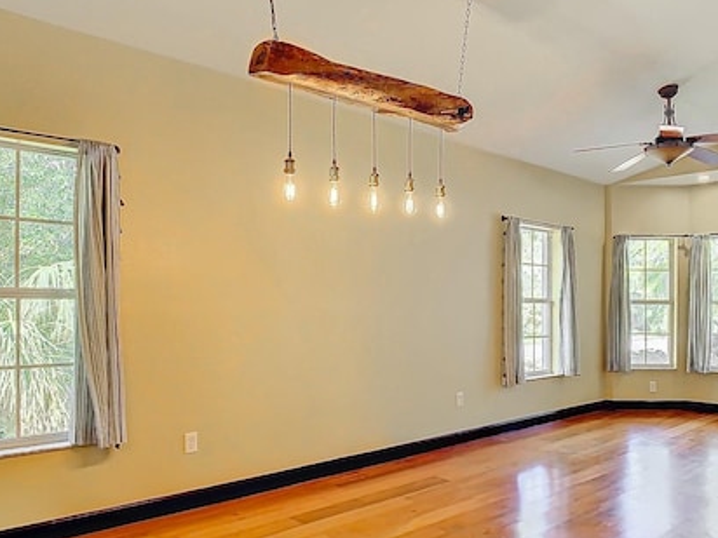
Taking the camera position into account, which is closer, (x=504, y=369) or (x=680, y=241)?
(x=504, y=369)

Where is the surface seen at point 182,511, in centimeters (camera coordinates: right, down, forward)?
(-112, 155, 402)

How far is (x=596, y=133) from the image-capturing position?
6.09 metres

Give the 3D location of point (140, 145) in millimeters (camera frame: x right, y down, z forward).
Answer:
(-1312, -739, 4026)

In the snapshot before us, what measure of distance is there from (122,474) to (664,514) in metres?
3.38

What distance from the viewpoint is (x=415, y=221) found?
5.58 meters

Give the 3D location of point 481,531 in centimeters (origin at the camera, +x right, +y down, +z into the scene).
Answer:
(73, 155, 357)

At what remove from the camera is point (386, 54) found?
171 inches

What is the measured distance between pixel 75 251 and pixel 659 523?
380 centimetres

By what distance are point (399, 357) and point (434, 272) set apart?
2.87 feet

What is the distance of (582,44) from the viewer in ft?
14.8

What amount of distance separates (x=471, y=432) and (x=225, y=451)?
2615mm

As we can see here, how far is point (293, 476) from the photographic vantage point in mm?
4587

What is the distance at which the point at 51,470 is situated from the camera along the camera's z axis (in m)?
3.59

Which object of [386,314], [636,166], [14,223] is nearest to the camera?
[14,223]

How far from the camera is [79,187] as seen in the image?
3.75 meters

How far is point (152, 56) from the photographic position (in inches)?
162

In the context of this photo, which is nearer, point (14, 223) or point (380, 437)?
point (14, 223)

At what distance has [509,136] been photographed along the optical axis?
5963 millimetres

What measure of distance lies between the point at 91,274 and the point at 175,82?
1347mm

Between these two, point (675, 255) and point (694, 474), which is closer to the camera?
point (694, 474)

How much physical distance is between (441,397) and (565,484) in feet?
4.91

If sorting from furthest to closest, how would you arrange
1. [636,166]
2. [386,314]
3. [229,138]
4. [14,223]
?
[636,166], [386,314], [229,138], [14,223]
